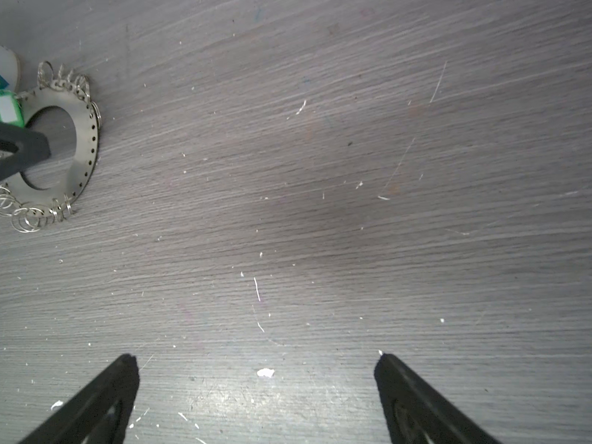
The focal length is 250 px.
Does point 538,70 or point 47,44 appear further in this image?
point 47,44

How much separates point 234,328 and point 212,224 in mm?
80

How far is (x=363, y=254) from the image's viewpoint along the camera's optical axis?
0.182 metres

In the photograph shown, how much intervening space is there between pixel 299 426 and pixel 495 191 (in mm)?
194

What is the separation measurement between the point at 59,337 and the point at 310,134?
0.292 metres

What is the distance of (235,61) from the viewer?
21.1 centimetres

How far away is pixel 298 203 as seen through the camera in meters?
0.191

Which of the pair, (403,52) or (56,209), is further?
(56,209)

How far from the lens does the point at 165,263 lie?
200 millimetres

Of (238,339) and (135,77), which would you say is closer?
(238,339)

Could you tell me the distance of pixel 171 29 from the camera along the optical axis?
8.79 inches

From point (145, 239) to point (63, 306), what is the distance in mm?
111

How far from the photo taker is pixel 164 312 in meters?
0.196

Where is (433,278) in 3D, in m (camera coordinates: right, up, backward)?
(0.086, -0.034, -0.175)

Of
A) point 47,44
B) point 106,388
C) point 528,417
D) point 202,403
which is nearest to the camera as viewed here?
point 106,388

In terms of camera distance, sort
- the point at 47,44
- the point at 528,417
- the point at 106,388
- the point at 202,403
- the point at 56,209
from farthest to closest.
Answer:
the point at 47,44
the point at 56,209
the point at 202,403
the point at 528,417
the point at 106,388

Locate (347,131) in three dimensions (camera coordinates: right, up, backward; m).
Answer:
(0.036, 0.062, -0.192)

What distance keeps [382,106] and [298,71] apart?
0.070m

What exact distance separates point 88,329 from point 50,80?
25.8 centimetres

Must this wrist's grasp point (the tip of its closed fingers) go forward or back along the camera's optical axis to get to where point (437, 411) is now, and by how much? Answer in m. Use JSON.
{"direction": "back", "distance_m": 0.021}

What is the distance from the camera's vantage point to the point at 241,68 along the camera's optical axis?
0.209m

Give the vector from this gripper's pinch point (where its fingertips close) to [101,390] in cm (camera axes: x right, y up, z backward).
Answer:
(-4.2, 0.5, 2.7)

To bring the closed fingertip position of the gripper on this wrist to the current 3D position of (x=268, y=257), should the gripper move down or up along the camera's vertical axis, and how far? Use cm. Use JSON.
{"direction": "up", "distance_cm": 2.6}

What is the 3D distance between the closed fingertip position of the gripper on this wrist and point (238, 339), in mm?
104

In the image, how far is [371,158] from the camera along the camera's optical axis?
7.39 inches

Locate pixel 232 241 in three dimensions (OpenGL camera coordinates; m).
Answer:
(-0.053, -0.015, -0.195)

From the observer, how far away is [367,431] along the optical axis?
170 mm
